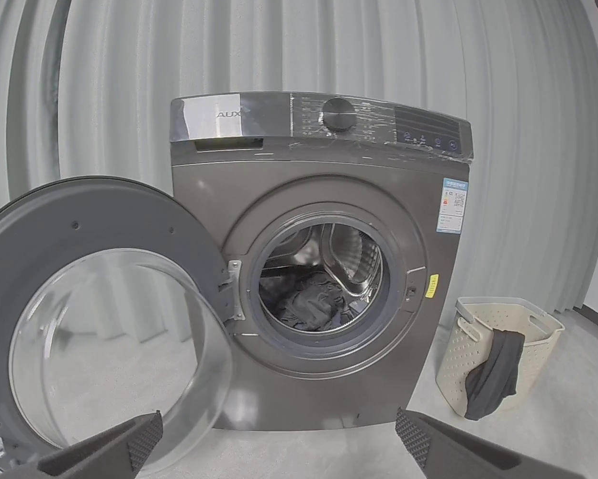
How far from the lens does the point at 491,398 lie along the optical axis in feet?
1.67

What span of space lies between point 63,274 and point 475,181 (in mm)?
1419

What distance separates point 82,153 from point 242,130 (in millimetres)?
872

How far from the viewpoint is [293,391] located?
54.8cm

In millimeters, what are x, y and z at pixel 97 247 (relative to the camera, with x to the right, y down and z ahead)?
(-221, 0, 225)

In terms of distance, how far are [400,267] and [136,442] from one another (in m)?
0.53

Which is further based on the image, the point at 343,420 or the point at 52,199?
the point at 343,420

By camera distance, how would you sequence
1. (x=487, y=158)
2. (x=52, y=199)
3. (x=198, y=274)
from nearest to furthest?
(x=52, y=199), (x=198, y=274), (x=487, y=158)

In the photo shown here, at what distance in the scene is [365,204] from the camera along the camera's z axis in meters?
0.48

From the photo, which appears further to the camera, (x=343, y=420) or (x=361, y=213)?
(x=343, y=420)

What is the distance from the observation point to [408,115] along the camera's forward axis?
0.44 meters

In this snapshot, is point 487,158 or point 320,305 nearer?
point 320,305

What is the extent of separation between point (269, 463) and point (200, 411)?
0.38m

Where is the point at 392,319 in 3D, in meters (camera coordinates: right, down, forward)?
(0.217, 0.175, 0.536)

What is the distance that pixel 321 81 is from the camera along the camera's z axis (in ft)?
2.87

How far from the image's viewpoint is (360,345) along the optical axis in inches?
21.29

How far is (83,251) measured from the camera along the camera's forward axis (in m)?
0.21

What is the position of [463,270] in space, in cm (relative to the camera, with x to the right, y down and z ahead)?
(83.0, 12.6, 113.7)

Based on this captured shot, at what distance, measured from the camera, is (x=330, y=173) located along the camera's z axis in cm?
45.0

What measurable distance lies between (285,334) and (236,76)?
92.5cm

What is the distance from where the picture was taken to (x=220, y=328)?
0.32 meters

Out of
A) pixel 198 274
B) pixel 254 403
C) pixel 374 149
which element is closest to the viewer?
pixel 198 274

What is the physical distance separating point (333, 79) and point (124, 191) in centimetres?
95.7
